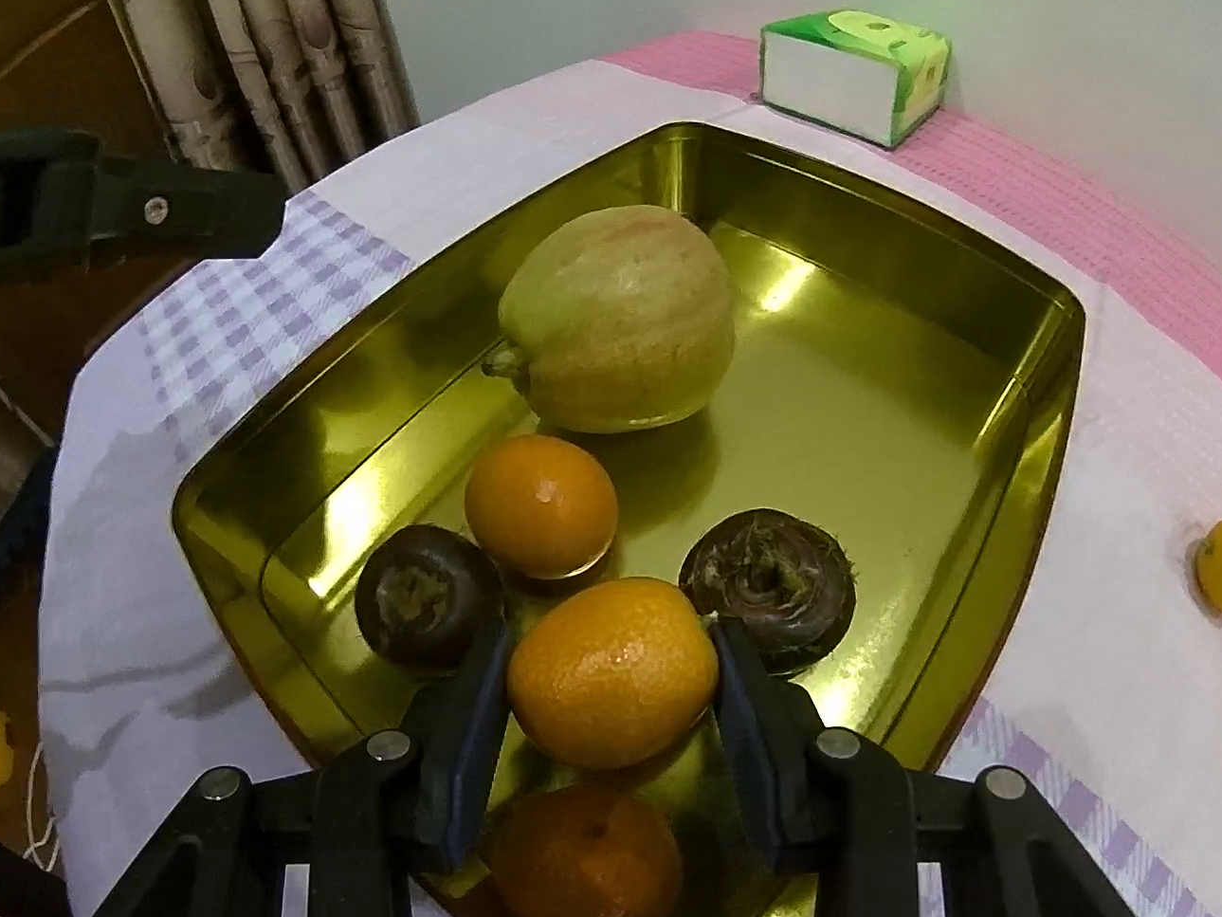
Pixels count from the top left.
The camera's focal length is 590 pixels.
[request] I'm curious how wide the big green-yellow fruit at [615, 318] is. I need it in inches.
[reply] about 2.3in
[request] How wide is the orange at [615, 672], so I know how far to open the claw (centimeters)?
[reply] about 3.8cm
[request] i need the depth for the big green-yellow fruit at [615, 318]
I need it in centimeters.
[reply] about 13.2cm
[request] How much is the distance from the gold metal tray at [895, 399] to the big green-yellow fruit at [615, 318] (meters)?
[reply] about 0.106m
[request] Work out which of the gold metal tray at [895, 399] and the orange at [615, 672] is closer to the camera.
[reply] the orange
